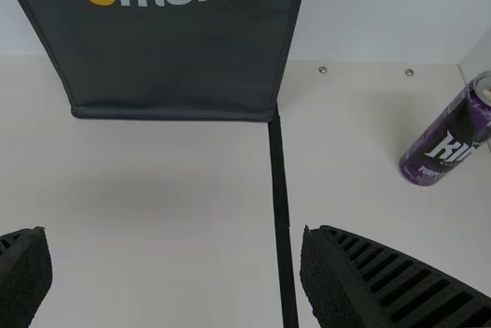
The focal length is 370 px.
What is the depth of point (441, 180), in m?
0.505
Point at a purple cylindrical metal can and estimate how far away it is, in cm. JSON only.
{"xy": [469, 121], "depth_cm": 38.9}
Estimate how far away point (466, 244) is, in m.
0.466
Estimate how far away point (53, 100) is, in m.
0.551
